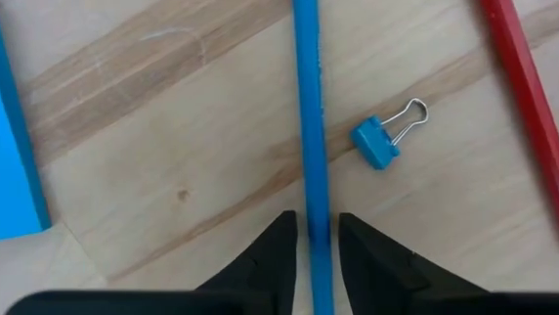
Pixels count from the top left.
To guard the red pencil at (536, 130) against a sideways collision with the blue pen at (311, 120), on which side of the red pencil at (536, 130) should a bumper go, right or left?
left
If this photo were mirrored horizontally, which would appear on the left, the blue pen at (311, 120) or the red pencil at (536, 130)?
the red pencil
